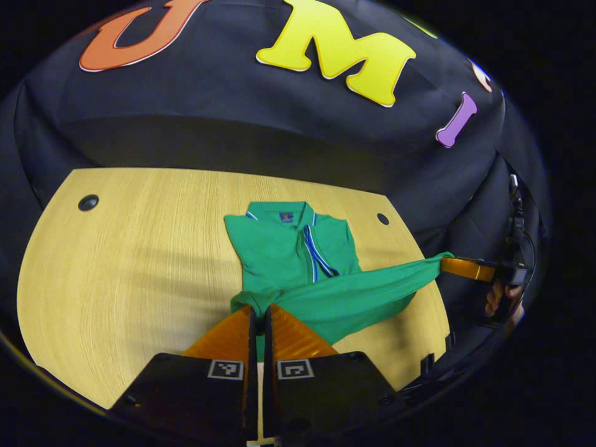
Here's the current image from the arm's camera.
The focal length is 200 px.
Tell me the distance between the camera and the pale wooden table located at column 128, row 272. The photo places the pale wooden table located at column 128, row 272 at a depth of 0.235 m.
How far is the point at column 99, row 205 from me, looking through this camera? In camera coordinates, the point at column 99, row 205 has a depth of 0.270 m.
How far do you reckon the pale wooden table located at column 128, row 272 is from the point at column 416, row 151? The distance of the pale wooden table located at column 128, row 272 from the point at column 416, row 151 is about 0.800 m.
Which has the larger distance to the camera, the point at column 416, row 151 or the point at column 201, row 107? Ranking the point at column 416, row 151 and the point at column 201, row 107 by depth, the farther comes out as the point at column 416, row 151.
What's the z-distance of the point at column 309, row 174 from the camera? The depth of the point at column 309, row 174 is 0.565 m.
Distance of the point at column 305, row 91 from the lens? The point at column 305, row 91 lies at roughly 0.330 m from the camera.
